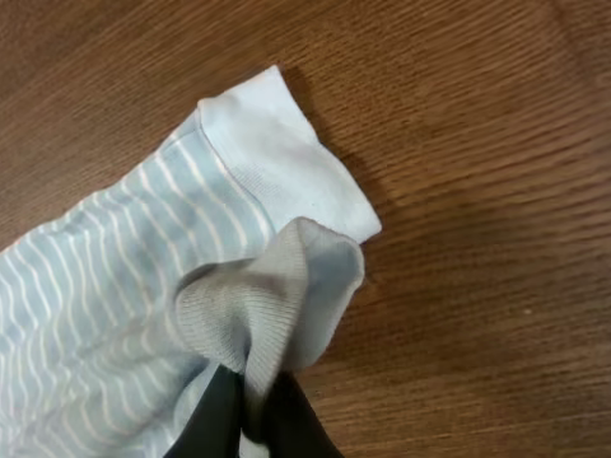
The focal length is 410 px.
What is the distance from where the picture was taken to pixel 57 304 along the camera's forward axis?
0.578 ft

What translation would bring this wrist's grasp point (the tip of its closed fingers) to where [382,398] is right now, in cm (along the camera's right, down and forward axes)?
(3.6, 2.3, 4.8)

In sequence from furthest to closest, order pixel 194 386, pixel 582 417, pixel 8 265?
1. pixel 8 265
2. pixel 194 386
3. pixel 582 417

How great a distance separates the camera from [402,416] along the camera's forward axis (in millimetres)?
141

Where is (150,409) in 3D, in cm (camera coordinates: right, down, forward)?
(-6.3, 7.3, 16.1)

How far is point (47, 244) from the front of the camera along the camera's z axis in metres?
0.18

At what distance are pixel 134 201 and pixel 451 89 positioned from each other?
123mm

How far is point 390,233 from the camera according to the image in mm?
141

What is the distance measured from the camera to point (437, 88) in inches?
5.40

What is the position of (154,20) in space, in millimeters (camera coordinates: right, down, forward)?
(-63, -87, 165)

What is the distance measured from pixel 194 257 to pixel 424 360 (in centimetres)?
8.9

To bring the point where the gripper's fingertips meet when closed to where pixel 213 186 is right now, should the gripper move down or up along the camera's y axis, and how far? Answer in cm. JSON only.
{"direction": "up", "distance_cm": 5.0}

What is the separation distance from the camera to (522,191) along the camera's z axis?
0.13 metres

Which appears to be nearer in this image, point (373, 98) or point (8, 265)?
point (373, 98)

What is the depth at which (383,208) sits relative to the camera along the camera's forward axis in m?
0.14

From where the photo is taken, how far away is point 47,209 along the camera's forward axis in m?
0.18

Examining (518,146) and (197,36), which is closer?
(518,146)

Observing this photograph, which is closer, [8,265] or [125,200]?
[125,200]

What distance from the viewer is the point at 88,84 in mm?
175

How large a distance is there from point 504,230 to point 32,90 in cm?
20.9

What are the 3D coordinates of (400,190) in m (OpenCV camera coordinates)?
(0.031, -0.013, 0.140)

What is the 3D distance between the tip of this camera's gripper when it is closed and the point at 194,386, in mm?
77

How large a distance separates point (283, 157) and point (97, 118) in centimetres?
9.4

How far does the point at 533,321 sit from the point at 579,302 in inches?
0.52

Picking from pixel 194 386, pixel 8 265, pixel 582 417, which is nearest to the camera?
pixel 582 417

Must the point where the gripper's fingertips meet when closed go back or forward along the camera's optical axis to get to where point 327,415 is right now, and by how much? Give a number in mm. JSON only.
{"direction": "forward", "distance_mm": 53}

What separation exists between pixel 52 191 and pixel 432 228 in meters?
0.17
